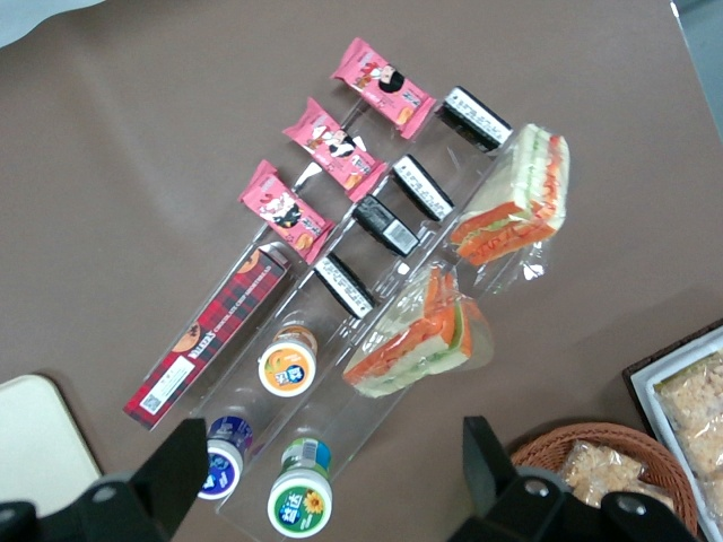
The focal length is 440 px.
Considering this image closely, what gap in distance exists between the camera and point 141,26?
55.0cm

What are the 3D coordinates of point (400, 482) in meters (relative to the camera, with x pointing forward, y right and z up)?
(0.616, 0.048, -0.301)

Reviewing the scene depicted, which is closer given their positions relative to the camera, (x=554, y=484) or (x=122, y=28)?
(x=554, y=484)

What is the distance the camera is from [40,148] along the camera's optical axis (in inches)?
21.96

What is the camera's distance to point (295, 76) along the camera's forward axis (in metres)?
0.563

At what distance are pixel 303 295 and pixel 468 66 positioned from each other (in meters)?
0.371

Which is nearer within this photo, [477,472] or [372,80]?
[477,472]

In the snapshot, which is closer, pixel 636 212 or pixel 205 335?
pixel 205 335

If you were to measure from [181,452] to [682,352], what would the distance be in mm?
669

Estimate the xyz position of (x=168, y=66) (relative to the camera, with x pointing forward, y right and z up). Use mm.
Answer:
(556, -254, 265)

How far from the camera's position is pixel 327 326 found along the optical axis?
56.9 cm

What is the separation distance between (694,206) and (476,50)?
37.2cm

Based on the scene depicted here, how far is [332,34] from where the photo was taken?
22.08 inches

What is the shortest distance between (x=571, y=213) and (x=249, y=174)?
43.8cm

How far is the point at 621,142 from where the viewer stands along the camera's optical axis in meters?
0.589

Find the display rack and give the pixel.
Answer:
[355,344]

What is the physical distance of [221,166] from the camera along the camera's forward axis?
569mm

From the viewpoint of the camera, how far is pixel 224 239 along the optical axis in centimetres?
57.7
